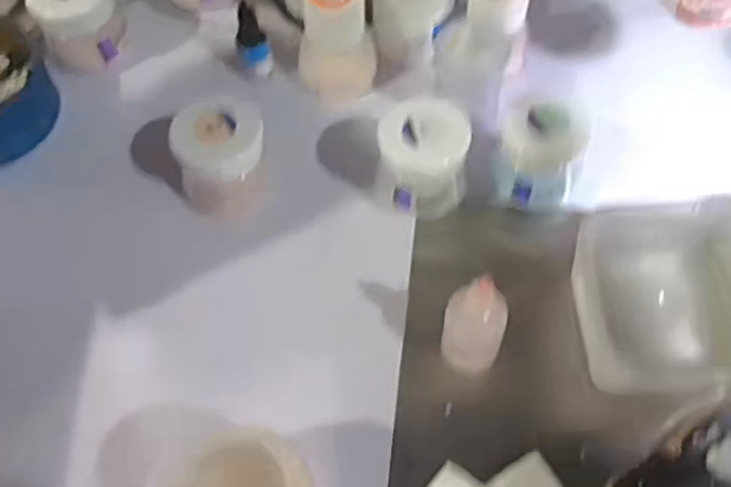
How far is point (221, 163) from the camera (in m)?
0.382
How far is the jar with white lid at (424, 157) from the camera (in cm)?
40.3
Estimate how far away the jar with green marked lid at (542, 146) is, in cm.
39.8
